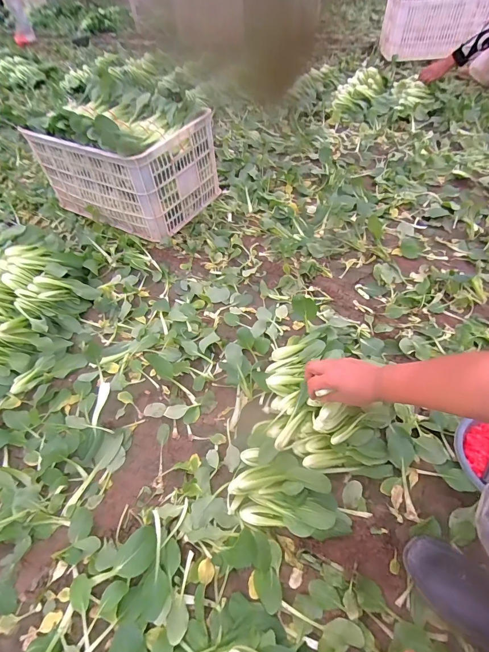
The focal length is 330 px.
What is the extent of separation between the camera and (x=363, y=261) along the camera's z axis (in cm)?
102.1

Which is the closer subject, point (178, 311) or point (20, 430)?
point (20, 430)

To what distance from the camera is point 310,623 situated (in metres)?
0.535

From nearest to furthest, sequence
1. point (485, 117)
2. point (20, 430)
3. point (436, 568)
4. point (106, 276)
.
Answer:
point (436, 568) → point (20, 430) → point (106, 276) → point (485, 117)

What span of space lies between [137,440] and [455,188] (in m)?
1.346

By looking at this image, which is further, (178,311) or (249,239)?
(249,239)

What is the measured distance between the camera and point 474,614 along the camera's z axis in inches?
20.12

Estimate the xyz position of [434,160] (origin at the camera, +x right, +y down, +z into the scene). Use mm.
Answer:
(754, -657, 1324)

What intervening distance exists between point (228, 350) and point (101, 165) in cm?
72.9

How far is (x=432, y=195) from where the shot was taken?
119.4 centimetres

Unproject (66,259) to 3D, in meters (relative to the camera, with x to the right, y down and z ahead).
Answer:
(-0.552, -0.206, 1.037)

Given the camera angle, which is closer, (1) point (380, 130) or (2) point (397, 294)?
(2) point (397, 294)

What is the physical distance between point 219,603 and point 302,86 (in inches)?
85.19

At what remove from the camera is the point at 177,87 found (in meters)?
1.906

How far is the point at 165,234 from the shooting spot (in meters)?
1.160

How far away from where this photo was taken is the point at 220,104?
185.4cm

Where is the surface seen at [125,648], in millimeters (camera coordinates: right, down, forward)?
(-184, 499, 517)

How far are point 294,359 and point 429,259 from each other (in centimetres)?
55.4

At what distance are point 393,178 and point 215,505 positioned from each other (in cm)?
127.3

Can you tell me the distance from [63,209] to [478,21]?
2.564 meters

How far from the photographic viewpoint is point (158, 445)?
752 millimetres

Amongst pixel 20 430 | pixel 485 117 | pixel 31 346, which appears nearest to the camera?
pixel 20 430

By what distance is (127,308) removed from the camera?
1.007m
